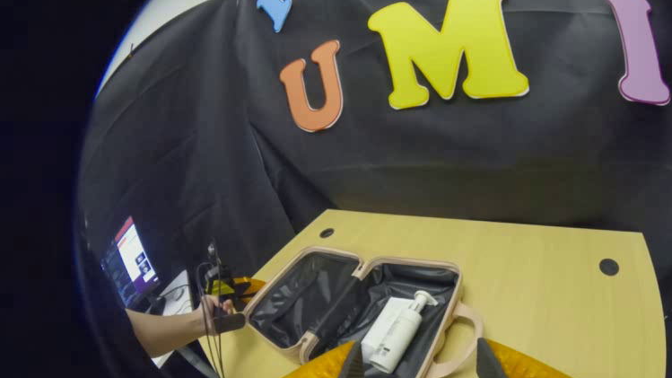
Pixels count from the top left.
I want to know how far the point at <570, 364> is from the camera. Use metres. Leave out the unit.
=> 0.264
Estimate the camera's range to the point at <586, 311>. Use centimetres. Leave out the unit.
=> 33.8
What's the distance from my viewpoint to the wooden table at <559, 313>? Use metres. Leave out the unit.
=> 0.366
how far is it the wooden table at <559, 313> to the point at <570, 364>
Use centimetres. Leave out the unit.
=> 12.5
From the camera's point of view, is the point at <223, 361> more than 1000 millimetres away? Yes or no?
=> no
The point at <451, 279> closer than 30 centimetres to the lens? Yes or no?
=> no
